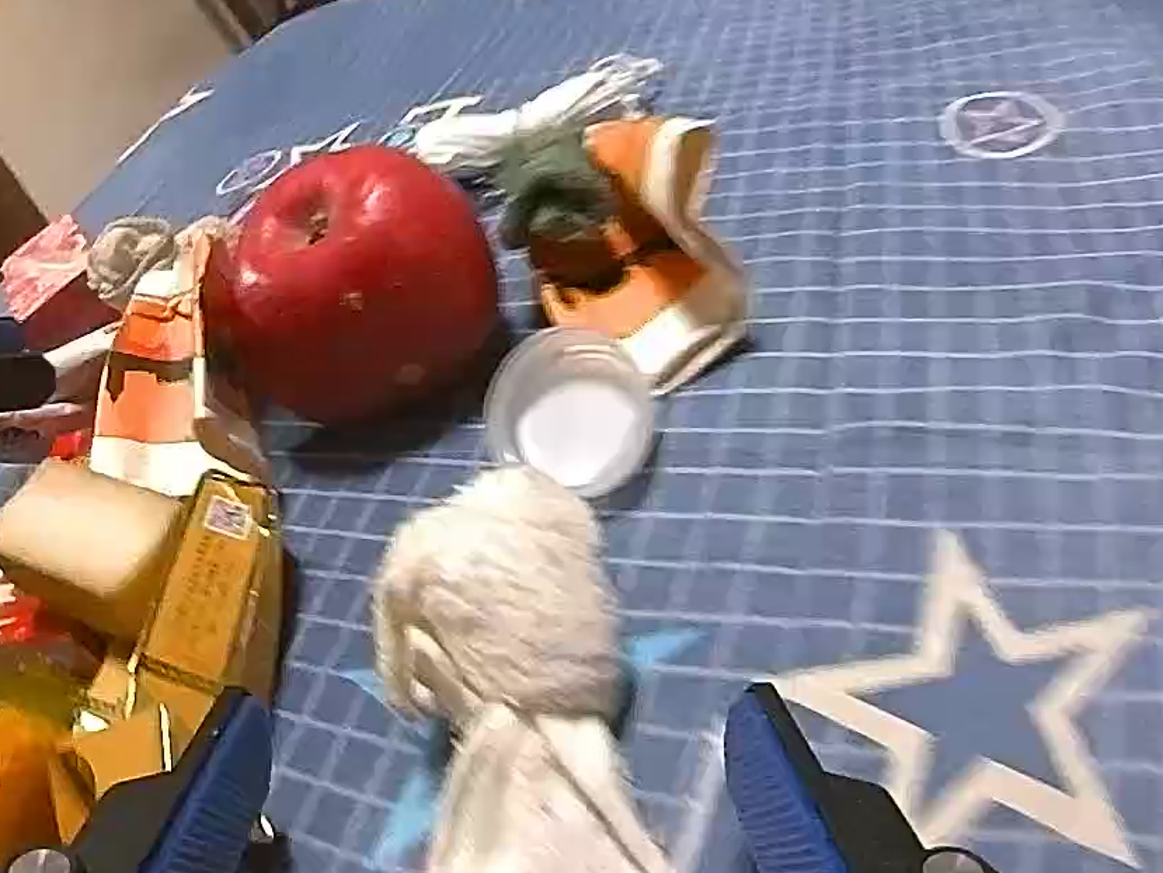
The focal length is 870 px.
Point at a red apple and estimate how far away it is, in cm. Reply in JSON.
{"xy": [352, 288], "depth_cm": 21.0}
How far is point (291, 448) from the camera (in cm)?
26.4
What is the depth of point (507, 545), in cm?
15.8
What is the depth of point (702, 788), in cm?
14.9
